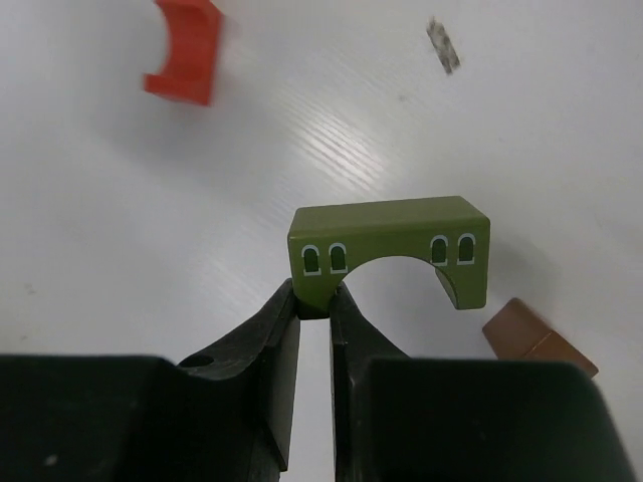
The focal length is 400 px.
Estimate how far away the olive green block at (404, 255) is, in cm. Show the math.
True span: about 5.9 cm
Opposite edges: (290, 263), (489, 250)
Span in pixels = sqrt((489 - 290)^2 + (263 - 250)^2) = 199 px
Distance from the camera = focal length * true span / span in pixels = 400 * 5.9 / 199 = 11.9 cm
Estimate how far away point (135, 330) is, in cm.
28.5
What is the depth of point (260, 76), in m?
0.248
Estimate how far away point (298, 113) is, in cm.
24.6
